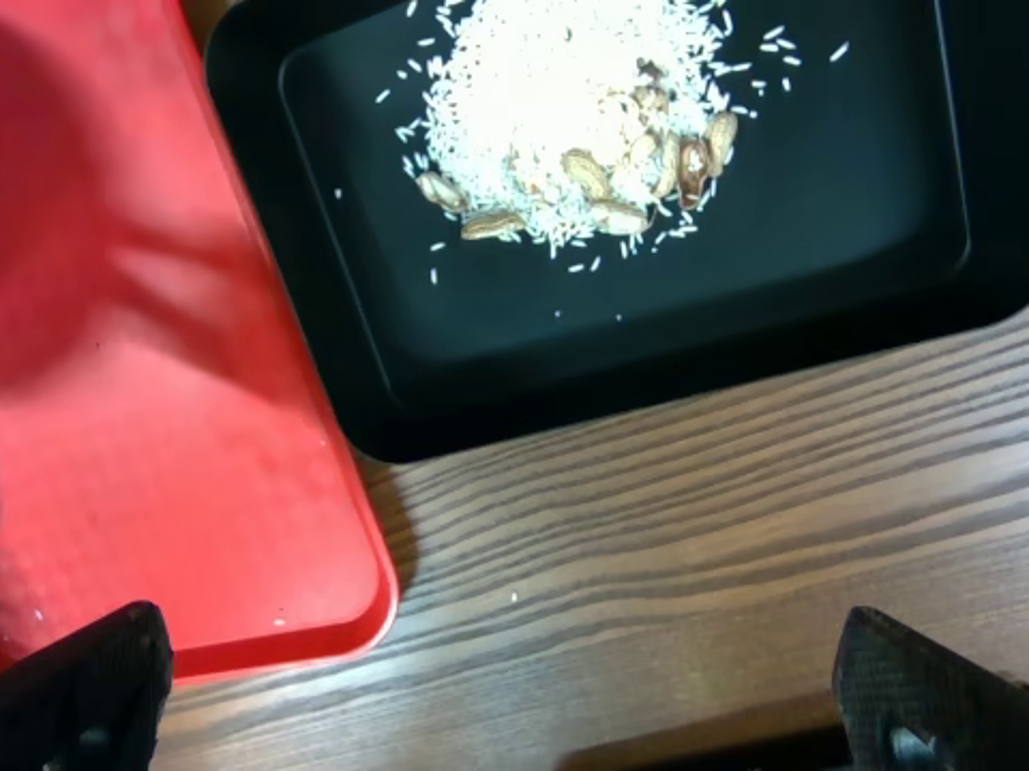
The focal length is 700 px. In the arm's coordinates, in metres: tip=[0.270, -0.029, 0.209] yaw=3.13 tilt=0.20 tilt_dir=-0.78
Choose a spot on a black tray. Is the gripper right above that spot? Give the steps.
Black tray: at (873, 247)
Where the gripper would land: (577, 322)
Gap right in the image ~ 0.115 m
Gap up in the image ~ 0.034 m
Image right, in the arm's axes = (cos(yaw), sin(yaw)) = (cos(3.13), sin(3.13)) = (-1.000, 0.012)
Image up, in the arm's axes = (-sin(yaw), cos(yaw)) = (-0.012, -1.000)
Move = gap right * image right + gap up * image up = 0.115 * (-1.000, 0.012) + 0.034 * (-0.012, -1.000) = (-0.115, -0.033) m
Goal = tip + move = (0.270, -0.029) + (-0.115, -0.033) = (0.155, -0.062) m
Distance to move = sqrt((-0.115)**2 + (-0.033)**2) = 0.120 m
Lined up (within 0.02 m)? 0.120 >= 0.02, so no
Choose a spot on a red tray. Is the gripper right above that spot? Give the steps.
Red tray: at (20, 121)
Where the gripper would land: (577, 322)
Gap right in the image ~ -0.258 m
Gap up in the image ~ 0.084 m
Image right, in the arm's axes = (cos(yaw), sin(yaw)) = (cos(3.13), sin(3.13)) = (-1.000, 0.012)
Image up, in the arm's axes = (-sin(yaw), cos(yaw)) = (-0.012, -1.000)
Move = gap right * image right + gap up * image up = -0.258 * (-1.000, 0.012) + 0.084 * (-0.012, -1.000) = (0.257, -0.087) m
Goal = tip + move = (0.270, -0.029) + (0.257, -0.087) = (0.527, -0.116) m
Distance to move = sqrt(0.257**2 + (-0.087)**2) = 0.271 m
Lined up (within 0.02 m)? 0.271 >= 0.02, so no
